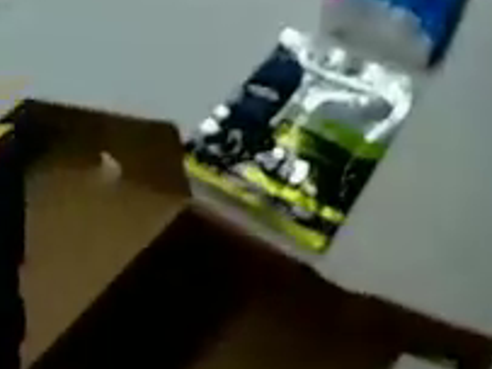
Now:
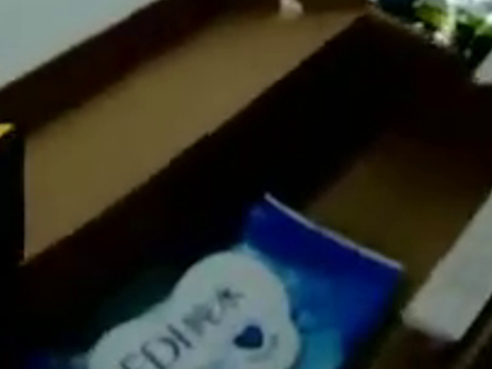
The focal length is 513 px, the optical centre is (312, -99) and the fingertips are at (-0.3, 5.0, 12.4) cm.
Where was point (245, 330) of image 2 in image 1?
out of view
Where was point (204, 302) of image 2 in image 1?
out of view
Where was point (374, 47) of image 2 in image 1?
[206, 240]
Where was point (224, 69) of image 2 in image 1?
[47, 245]
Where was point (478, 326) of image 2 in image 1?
out of view
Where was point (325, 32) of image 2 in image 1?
[142, 234]
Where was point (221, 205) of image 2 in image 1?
out of view
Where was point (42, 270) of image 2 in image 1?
out of view
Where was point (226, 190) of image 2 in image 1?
out of view
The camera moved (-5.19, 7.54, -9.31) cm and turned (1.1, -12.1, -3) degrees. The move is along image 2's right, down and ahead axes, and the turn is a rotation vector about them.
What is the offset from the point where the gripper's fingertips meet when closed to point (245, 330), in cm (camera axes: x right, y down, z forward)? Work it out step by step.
In image 1: out of view, so can't triangulate
Depth: about 17.7 cm
Right of the camera: about -3.2 cm
Down from the camera: about 20.1 cm
Offset = (right, down, depth) - fingertips = (-3.2, 20.1, 17.7) - (-0.3, 5.0, 12.4) = (-2.9, 15.1, 5.3) cm
Between the fingers? no
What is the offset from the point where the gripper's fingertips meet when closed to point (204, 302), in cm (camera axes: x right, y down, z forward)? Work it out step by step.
In image 1: out of view, so can't triangulate
Depth: about 19.0 cm
Right of the camera: about -5.3 cm
Down from the camera: about 19.5 cm
Offset = (right, down, depth) - fingertips = (-5.3, 19.5, 19.0) - (-0.3, 5.0, 12.4) = (-5.0, 14.5, 6.6) cm
Between the fingers? no
